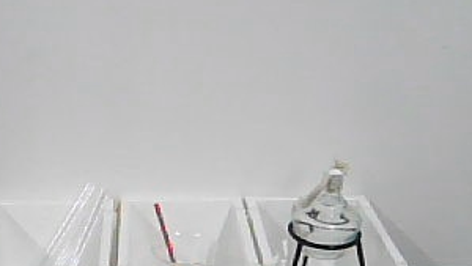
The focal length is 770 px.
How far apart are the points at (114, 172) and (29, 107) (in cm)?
13.1
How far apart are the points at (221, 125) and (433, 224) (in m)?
0.317
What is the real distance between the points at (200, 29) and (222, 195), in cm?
21.2
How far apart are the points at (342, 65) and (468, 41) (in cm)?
15.4
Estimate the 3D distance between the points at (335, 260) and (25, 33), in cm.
48.1
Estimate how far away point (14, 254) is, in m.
0.990
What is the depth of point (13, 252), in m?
0.989
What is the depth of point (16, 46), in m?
0.894
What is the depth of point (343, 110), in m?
0.942
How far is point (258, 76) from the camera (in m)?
0.921
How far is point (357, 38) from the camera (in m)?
0.910
